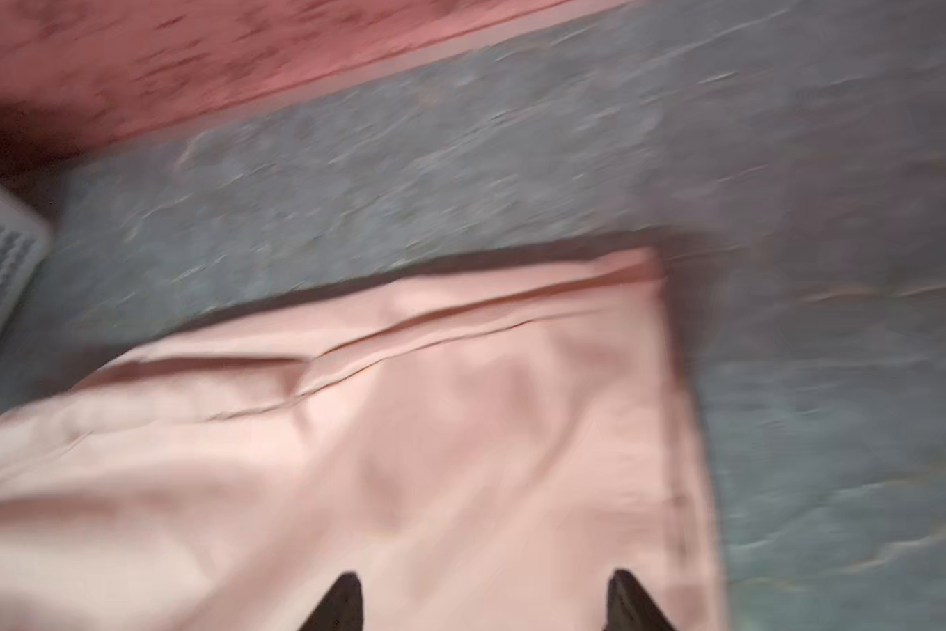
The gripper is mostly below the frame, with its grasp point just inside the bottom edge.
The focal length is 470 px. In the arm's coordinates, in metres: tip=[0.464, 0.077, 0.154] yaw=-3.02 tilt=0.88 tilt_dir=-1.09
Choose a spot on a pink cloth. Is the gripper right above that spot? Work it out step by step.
Pink cloth: pixel (444, 435)
Where the gripper would land: (587, 552)
Offset right in the picture ≈ -0.064 m
Offset up in the picture ≈ 0.050 m
Picture right, in the arm's axes = (cos(yaw), sin(yaw)) = (cos(-3.02), sin(-3.02)) = (-0.993, -0.121)
Picture up, in the arm's axes = (-sin(yaw), cos(yaw)) = (0.121, -0.993)
Move = offset right × picture right + offset up × picture up = -0.064 × (-0.993, -0.121) + 0.050 × (0.121, -0.993) = (0.070, -0.042) m
Target = tip + move = (0.464, 0.077) + (0.070, -0.042) = (0.534, 0.035) m
Length of the move = √(0.070² + (-0.042)²) = 0.082 m
Lined up (within 0.02 m)? 0.082 ≥ 0.02, so no
